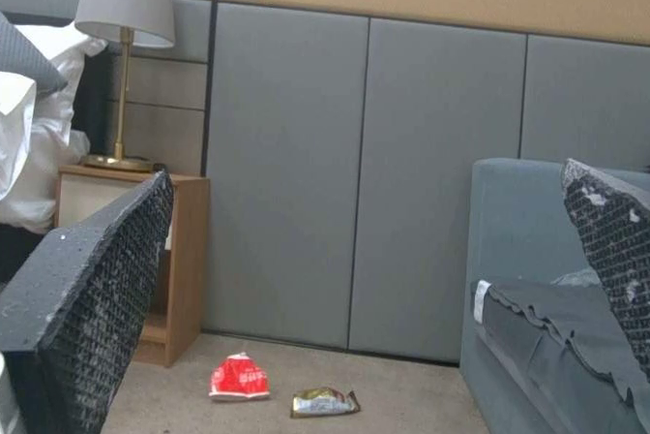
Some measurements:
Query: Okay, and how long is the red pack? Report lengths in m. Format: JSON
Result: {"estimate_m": 0.15}
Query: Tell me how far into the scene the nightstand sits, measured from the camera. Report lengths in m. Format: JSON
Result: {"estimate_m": 1.39}
